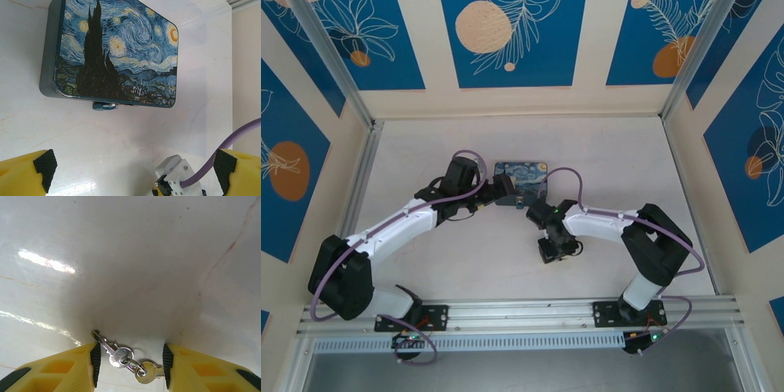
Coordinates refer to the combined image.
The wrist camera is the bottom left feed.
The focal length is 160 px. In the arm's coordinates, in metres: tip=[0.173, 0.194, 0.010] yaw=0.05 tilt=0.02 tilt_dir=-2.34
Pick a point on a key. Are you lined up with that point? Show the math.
Key: pixel (109, 348)
Where the gripper would land: (132, 350)
Gap right in the image ≈ -0.013 m
Gap up in the image ≈ 0.002 m
Image right, in the arm's axes = (cos(yaw), sin(yaw)) = (cos(0.05), sin(0.05)) = (0.999, 0.050)
Image up, in the arm's axes = (-sin(yaw), cos(yaw)) = (-0.050, 0.999)
Move = gap right * image right + gap up * image up = -0.013 * (0.999, 0.050) + 0.002 * (-0.050, 0.999) = (-0.013, 0.001) m
Goal = tip + move = (0.173, 0.194) + (-0.013, 0.001) = (0.160, 0.195) m
Length of the move = sqrt((-0.013)^2 + 0.001^2) = 0.013 m
Lined up (within 0.02 m)? 0.013 < 0.02, so yes
